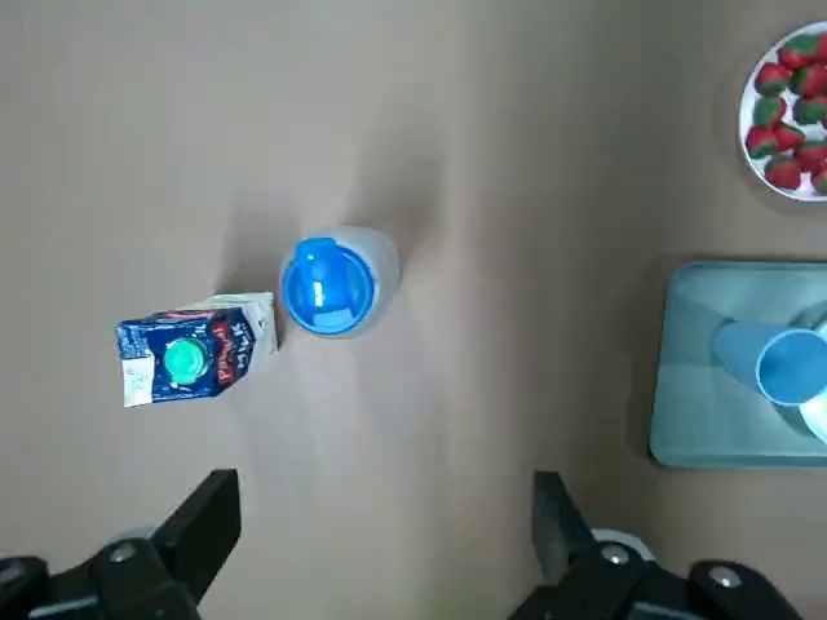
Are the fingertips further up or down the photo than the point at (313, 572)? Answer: up
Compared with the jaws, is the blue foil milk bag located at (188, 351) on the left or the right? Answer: left
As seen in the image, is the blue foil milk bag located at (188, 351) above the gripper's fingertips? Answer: yes
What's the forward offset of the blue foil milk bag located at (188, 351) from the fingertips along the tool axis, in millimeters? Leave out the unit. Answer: 245
